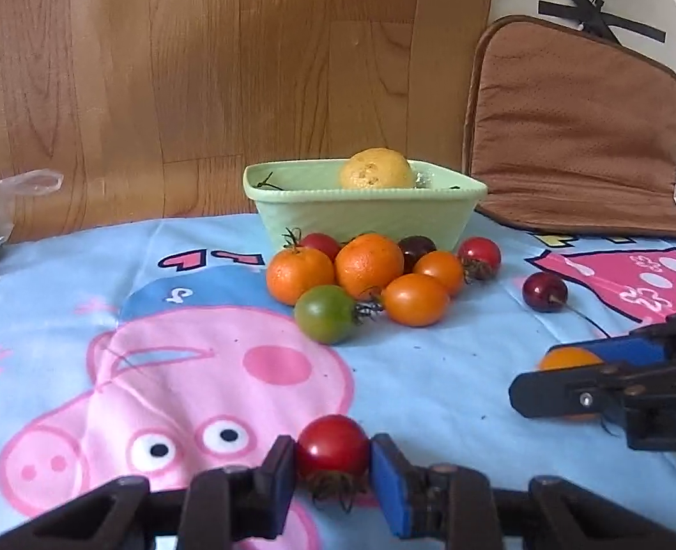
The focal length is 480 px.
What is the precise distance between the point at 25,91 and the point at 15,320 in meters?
0.30

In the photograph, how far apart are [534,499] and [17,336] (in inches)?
10.92

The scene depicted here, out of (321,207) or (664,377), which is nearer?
(664,377)

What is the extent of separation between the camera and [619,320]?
25.9 cm

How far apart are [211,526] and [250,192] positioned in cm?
25.5

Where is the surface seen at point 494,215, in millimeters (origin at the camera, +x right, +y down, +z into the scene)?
(156, -62, 458)

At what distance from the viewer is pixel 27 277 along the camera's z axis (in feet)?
1.05

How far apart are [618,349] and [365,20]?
1.322 feet

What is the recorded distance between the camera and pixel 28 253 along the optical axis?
0.37 m

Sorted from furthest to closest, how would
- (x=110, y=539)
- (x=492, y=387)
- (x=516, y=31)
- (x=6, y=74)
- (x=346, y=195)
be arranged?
(x=516, y=31), (x=6, y=74), (x=346, y=195), (x=492, y=387), (x=110, y=539)

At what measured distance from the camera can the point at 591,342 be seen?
19.3 centimetres

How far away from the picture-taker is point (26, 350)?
0.22 m

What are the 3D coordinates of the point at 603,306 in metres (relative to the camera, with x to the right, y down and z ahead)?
(0.170, 0.015, 0.271)

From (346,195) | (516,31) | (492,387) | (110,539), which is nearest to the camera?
(110,539)

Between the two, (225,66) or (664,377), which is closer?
(664,377)

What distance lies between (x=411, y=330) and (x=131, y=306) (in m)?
0.17

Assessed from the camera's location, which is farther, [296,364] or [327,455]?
[296,364]

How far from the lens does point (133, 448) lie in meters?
0.16

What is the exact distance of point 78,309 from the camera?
26.6 centimetres

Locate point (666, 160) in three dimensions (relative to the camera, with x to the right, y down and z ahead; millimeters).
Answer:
(480, -187, 570)

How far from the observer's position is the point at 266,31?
428 mm

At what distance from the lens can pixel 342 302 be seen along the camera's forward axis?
0.23 m

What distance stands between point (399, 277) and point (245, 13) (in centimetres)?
33.0
